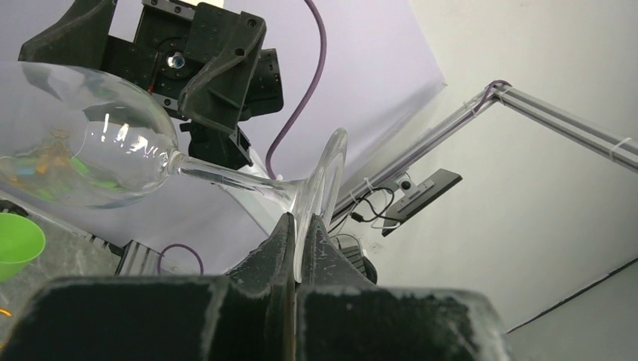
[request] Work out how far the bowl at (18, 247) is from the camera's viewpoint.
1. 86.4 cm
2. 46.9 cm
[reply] 2
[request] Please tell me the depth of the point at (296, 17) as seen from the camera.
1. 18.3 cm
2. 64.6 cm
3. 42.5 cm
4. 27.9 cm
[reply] 2
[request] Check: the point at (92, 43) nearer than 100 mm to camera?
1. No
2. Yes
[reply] 1
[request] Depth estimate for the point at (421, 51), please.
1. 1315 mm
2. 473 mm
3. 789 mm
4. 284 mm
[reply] 3
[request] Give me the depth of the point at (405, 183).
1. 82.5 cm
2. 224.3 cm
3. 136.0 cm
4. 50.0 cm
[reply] 1
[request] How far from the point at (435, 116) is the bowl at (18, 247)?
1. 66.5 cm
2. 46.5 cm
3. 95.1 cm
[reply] 3
